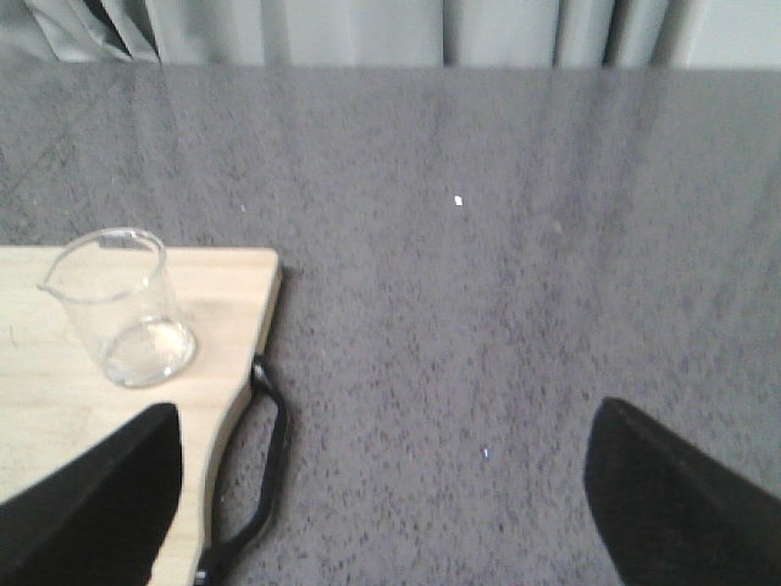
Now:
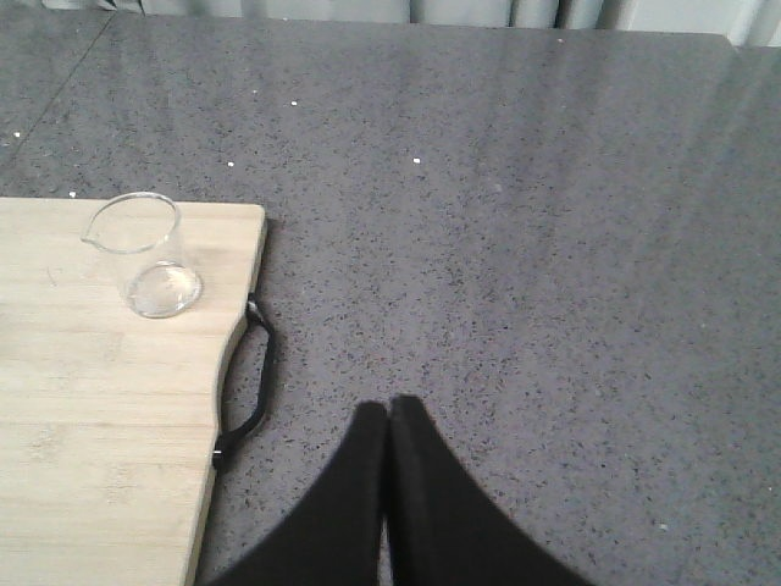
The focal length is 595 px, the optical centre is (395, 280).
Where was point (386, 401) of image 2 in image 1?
[432, 497]
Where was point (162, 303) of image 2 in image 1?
[144, 368]
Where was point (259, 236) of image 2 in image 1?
[270, 285]
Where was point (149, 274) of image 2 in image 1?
[129, 331]
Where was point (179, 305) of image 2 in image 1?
[166, 371]
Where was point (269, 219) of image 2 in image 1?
[284, 267]
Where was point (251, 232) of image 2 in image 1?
[262, 281]
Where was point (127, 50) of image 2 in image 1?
[139, 98]
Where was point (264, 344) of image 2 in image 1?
[271, 420]
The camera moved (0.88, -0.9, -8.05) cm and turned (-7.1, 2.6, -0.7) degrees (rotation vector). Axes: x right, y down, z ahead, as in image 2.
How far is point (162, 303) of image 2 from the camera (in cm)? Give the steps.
Same point in image 1: (144, 368)
Lens distortion: small
Corrected for the turn = (144, 368) rotated by (7.1, -2.6, 0.7) degrees = (114, 291)
Shift in x = 114 - 162 = -48 px
Pixels from centre = 114 - 395 = -281 px
Depth = (focal length × move right - pixels from centre × move ahead) / shift = (595 × 0.88 - (-281) × (-8.05)) / (-48) = (523.6 - 2262.05) / (-48) = -1738.45 / (-48) = 36.2 cm
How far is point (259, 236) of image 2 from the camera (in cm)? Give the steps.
Same point in image 1: (270, 285)
Lens distortion: small
Corrected for the turn = (270, 285) rotated by (7.1, -2.6, 0.7) degrees = (241, 209)
Shift in y = 209 - 236 = -27 px
Pixels from centre = 209 - 280 = -71 px
Depth = (focal length × move down - pixels from centre × move ahead) / shift = (595 × (-0.9) - (-71) × (-8.05)) / (-27) = (-535.5 - 571.55) / (-27) = -1107.05 / (-27) = 41.0 cm
